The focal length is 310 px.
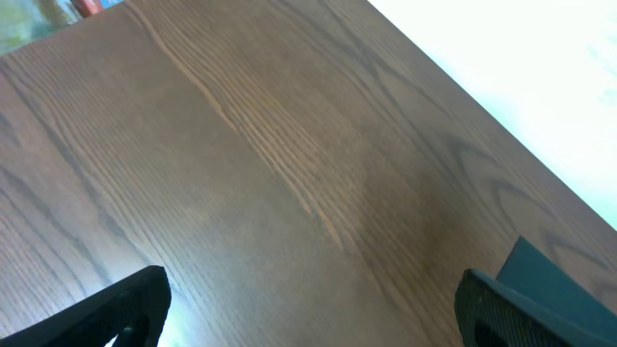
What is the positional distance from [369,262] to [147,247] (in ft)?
0.928

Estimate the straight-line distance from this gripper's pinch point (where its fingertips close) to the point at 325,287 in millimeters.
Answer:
323

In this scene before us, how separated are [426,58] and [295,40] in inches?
9.22

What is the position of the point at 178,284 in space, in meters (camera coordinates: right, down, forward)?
(-0.158, 0.133, 0.373)

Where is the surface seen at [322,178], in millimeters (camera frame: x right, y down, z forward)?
(17, 7, 446)

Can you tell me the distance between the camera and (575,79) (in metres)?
0.418

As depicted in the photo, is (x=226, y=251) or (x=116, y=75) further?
(x=116, y=75)

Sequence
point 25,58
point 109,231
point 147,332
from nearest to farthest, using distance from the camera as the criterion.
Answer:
1. point 147,332
2. point 109,231
3. point 25,58

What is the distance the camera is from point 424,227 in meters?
0.445

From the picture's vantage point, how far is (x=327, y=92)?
49.7cm

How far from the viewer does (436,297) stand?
414 millimetres

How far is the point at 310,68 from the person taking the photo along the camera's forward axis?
0.508m

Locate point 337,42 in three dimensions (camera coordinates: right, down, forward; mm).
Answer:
(46, -224, 534)

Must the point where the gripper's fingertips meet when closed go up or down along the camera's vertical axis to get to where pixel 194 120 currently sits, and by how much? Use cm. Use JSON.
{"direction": "up", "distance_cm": 11.1}

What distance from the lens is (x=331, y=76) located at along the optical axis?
20.02 inches

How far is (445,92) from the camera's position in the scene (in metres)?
0.534

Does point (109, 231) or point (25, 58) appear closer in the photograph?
point (109, 231)

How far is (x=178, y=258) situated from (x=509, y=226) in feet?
1.536

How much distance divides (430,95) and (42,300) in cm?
59.9

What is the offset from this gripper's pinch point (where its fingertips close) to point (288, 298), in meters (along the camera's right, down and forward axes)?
(-0.026, 0.120, 0.291)

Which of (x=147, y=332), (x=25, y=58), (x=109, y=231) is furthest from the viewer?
(x=25, y=58)

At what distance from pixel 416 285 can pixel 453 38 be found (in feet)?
1.294

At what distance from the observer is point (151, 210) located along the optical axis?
39.7 cm

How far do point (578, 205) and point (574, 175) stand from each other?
0.161 feet

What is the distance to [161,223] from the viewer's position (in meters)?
0.393

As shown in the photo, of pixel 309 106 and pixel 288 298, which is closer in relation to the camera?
pixel 288 298

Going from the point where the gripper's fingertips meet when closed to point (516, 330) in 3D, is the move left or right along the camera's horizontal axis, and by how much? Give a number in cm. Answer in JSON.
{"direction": "right", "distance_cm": 4.7}
